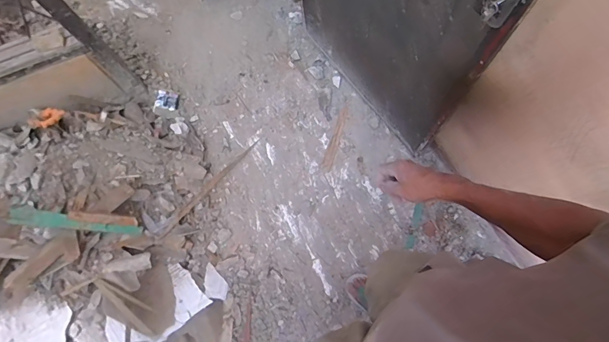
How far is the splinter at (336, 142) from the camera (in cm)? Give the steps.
Endpoints: (347, 106), (324, 172)
Real size ≈ 30.1 cm
Size in pixels = √((347 − 324)² + (172 − 106)²) = 70 px
Focal length ≈ 360 px
Distance = focal length × real size / size in pixels = 360 × 30.1 / 70 = 154.8 cm
